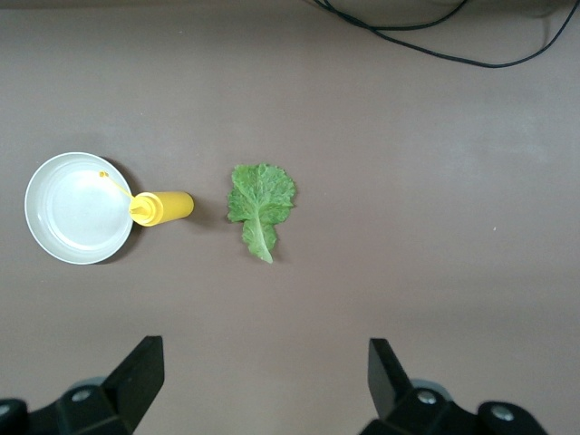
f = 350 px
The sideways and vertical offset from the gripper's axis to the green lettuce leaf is 0.04 metres to the left and 0.05 metres up.
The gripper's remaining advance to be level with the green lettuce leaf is 0.44 metres.
